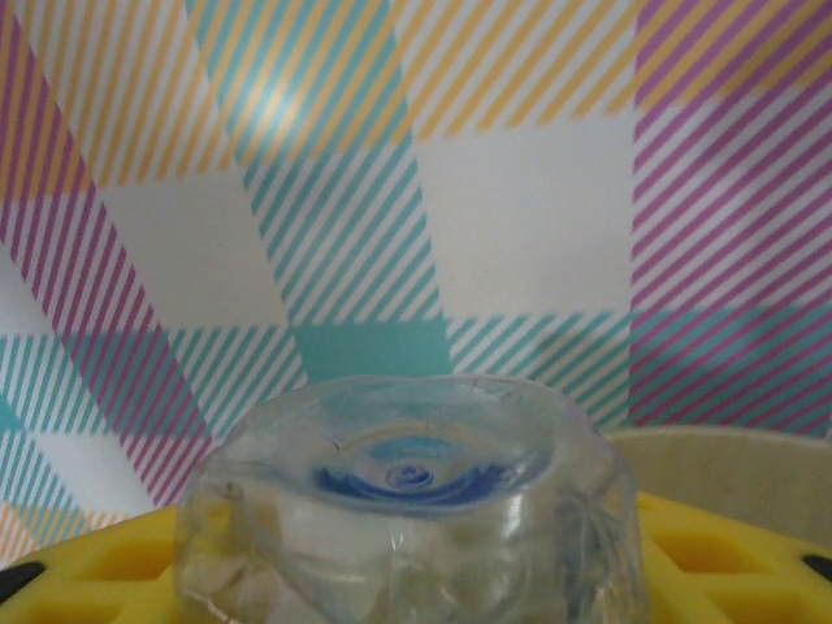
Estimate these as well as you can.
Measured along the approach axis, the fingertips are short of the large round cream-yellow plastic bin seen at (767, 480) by 8.9cm.
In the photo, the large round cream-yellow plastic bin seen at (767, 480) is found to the right of the gripper.
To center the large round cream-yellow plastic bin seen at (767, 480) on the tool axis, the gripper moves 14.4cm right and 8.0cm down.
